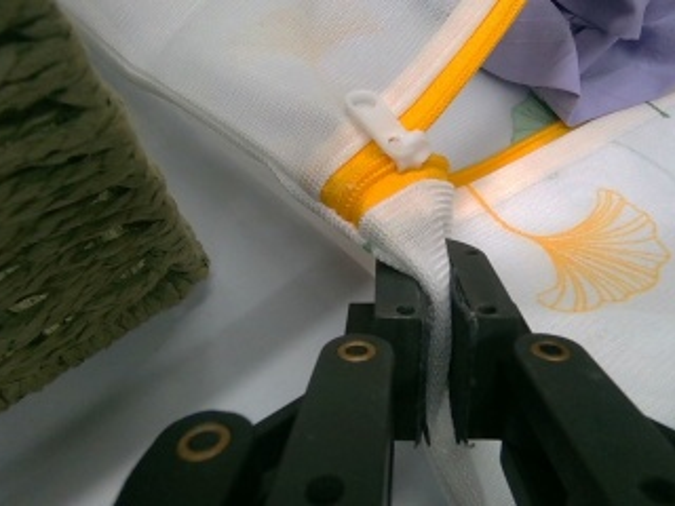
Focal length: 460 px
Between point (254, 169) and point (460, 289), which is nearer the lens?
Point (460, 289)
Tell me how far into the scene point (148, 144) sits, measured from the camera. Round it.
0.14 meters
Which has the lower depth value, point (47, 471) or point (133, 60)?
Point (47, 471)
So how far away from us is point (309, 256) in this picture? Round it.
0.13 meters
